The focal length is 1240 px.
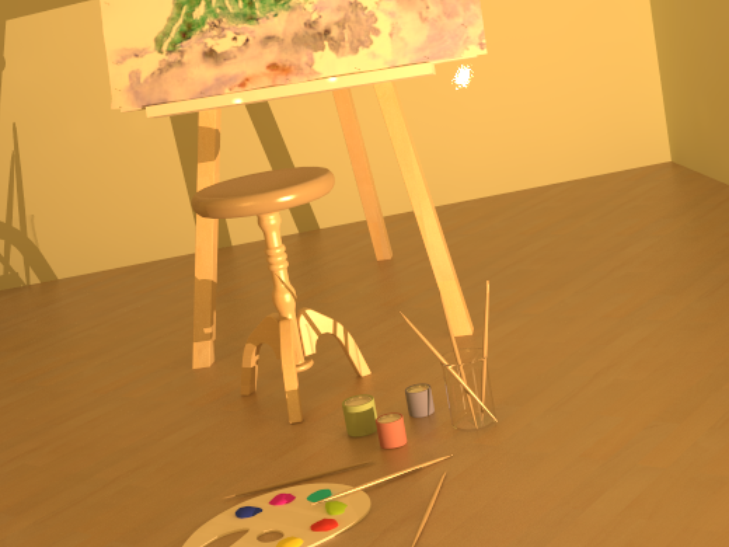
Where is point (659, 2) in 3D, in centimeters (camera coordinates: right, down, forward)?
(119, -109, 490)

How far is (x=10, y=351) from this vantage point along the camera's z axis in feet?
13.5

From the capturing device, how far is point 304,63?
3344 millimetres

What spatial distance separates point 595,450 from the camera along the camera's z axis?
8.21 feet

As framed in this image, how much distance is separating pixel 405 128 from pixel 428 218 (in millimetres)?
252

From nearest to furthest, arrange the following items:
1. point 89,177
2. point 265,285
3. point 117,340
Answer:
1. point 117,340
2. point 265,285
3. point 89,177

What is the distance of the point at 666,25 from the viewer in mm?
4880

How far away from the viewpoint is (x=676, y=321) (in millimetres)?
3171

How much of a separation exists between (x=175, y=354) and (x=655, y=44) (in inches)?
99.0

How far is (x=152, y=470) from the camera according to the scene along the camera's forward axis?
112 inches

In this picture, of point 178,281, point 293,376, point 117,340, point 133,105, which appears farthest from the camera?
point 178,281

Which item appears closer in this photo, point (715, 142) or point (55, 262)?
point (715, 142)

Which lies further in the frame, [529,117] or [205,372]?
[529,117]

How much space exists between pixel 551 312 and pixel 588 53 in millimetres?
1938

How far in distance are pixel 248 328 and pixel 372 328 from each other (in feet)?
1.46

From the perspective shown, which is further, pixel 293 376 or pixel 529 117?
pixel 529 117

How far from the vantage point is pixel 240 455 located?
2.84 metres

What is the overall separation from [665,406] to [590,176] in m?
2.62

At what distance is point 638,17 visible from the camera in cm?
503

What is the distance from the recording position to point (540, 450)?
2.55m

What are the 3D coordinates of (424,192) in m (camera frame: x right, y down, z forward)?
(0.16, -0.22, 3.37)

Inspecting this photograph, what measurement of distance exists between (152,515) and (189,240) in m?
2.56

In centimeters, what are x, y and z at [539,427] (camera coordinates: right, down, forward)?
(37, 33, 268)
